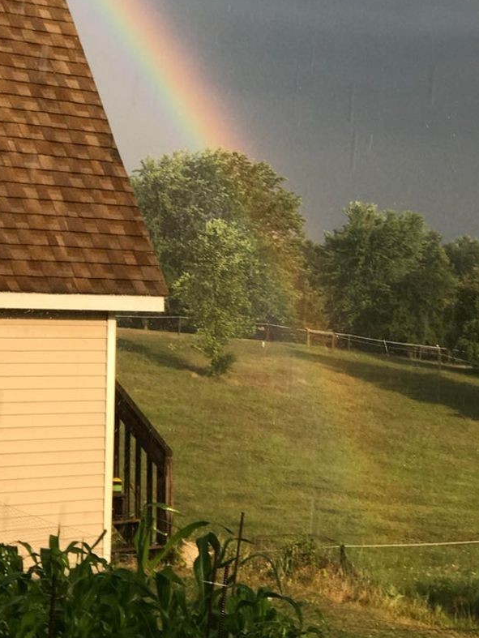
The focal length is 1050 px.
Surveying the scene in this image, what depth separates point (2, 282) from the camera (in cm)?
913

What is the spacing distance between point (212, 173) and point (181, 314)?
12802 mm

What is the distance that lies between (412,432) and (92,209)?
45612 mm

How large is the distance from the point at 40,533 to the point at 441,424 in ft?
148

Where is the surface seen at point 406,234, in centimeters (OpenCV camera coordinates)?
(1082, -546, 6809)

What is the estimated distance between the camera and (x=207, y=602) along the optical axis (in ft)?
17.2

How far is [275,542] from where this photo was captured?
16.0 m

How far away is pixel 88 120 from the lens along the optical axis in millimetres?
11002

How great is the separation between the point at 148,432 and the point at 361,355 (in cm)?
4889

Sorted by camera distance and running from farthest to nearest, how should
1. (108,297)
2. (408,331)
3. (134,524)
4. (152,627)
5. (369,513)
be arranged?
(408,331) > (369,513) > (134,524) > (108,297) > (152,627)

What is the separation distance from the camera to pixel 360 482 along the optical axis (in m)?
45.5

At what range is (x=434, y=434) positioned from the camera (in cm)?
5257

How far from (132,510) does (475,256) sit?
5797 cm

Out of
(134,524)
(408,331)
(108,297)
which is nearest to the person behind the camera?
(108,297)

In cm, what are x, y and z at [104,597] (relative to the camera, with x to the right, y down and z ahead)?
(-66, 135, 513)

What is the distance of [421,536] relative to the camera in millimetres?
34923

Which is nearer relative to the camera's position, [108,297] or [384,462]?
[108,297]

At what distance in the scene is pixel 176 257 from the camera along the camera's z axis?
57.6m

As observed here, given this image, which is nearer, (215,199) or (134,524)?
(134,524)

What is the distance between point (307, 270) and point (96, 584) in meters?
60.3

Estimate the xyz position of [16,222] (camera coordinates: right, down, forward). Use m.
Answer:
(-2.07, -0.90, 9.75)

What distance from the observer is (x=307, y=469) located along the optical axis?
47.5 metres
